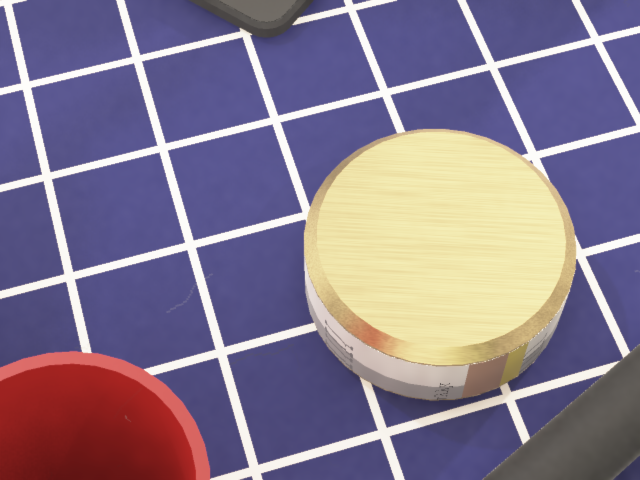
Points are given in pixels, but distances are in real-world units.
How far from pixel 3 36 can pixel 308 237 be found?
161 millimetres

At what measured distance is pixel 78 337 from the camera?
40.6cm

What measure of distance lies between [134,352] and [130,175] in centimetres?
6.9

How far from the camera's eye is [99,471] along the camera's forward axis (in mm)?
327

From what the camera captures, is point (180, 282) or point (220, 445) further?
point (180, 282)

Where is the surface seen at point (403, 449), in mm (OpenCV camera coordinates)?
(26, 65, 386)

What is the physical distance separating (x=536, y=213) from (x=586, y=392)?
57mm

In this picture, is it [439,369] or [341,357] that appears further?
[341,357]

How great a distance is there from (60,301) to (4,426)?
124 mm

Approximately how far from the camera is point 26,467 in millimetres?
310

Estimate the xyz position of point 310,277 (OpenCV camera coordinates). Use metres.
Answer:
(-0.003, 0.012, 0.382)

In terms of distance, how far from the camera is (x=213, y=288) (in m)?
0.41

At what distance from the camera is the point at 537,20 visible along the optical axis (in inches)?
18.56

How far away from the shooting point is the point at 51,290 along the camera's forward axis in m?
0.41

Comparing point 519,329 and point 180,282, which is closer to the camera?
point 519,329

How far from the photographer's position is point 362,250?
0.38m

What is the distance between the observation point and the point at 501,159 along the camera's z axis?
39.8cm

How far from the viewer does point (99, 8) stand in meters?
0.48

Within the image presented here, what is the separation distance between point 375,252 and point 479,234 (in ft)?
0.11

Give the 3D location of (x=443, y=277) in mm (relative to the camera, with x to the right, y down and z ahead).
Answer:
(37, 11, 377)

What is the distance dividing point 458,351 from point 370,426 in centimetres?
4.3
